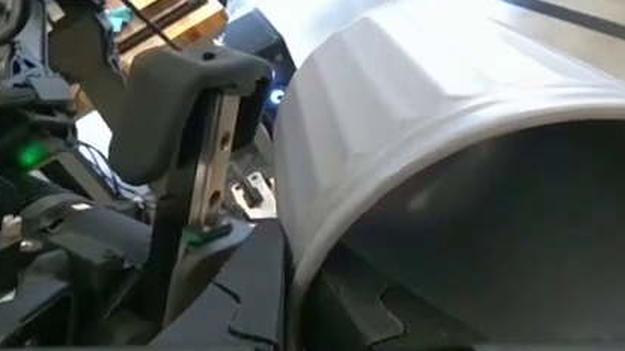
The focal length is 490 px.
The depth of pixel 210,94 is 0.145 m.
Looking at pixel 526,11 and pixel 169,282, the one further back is pixel 526,11.
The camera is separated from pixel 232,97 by 0.151 m.
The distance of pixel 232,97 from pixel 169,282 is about 0.063 m.
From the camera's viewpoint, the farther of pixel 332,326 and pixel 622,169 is pixel 622,169.
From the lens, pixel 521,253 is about 0.145 m away.
